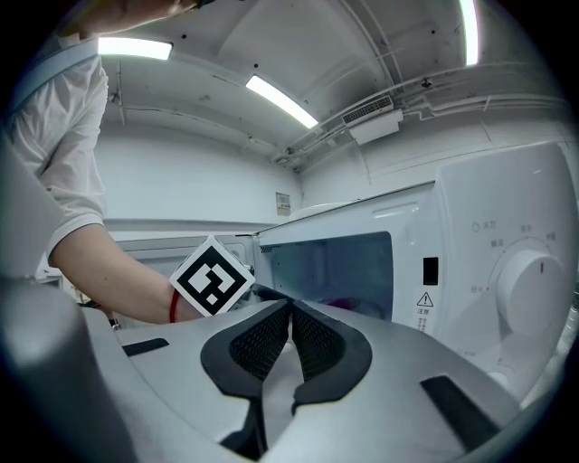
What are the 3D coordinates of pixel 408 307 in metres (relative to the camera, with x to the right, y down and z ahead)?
(0.103, 0.066, 0.089)

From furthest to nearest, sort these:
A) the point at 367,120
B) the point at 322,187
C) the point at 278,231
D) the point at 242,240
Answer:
1. the point at 322,187
2. the point at 367,120
3. the point at 242,240
4. the point at 278,231

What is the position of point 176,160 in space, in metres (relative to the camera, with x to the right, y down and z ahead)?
(-1.812, -1.145, 1.674)

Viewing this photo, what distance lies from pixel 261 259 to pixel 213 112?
2.72m

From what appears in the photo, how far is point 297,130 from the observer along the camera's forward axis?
2453 mm

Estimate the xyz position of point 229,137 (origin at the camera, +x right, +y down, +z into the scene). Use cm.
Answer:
(-116.5, -180.4, 219.7)

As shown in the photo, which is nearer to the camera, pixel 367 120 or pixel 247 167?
pixel 367 120

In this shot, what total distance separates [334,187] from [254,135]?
2.00 metres

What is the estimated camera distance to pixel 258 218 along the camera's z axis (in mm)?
2691

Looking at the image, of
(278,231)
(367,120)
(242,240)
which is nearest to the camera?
(278,231)

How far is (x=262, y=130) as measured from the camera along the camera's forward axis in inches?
92.08

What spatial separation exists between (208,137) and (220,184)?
979mm

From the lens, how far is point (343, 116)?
178.4cm

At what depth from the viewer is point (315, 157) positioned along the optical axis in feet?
10.49

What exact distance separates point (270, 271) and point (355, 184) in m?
2.89

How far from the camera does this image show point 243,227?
99.04 inches

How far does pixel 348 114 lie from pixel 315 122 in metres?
0.60

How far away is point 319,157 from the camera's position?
3.10 meters

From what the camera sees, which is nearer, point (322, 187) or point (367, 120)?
point (367, 120)

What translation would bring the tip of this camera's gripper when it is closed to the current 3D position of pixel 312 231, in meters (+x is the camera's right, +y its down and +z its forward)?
(0.038, -0.053, 0.079)

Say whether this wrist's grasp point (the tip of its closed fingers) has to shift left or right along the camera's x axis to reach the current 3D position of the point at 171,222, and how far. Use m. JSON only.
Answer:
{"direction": "left", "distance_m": 1.774}

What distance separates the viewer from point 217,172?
215.7 centimetres

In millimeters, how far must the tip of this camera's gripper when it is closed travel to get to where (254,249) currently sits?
239

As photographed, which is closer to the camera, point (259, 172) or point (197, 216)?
point (197, 216)

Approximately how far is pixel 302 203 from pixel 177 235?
113.39 inches

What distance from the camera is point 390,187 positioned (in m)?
2.17
